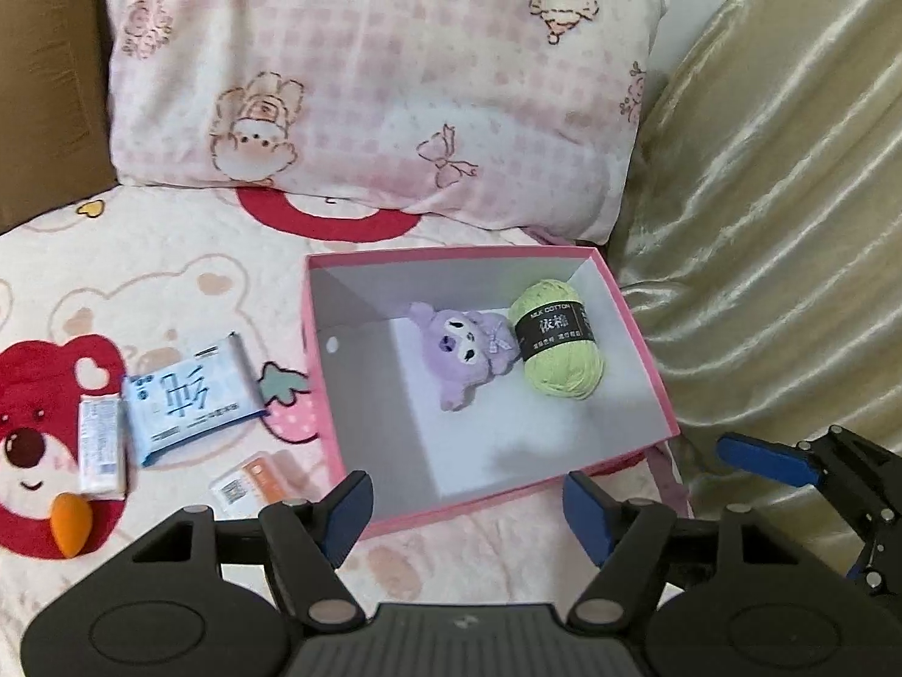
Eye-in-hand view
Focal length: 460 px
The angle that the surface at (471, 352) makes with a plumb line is 77 degrees.
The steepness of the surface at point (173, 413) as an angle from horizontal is 6 degrees.
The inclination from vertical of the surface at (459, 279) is 2 degrees.
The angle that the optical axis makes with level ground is 56 degrees.
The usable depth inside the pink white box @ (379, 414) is 100mm.
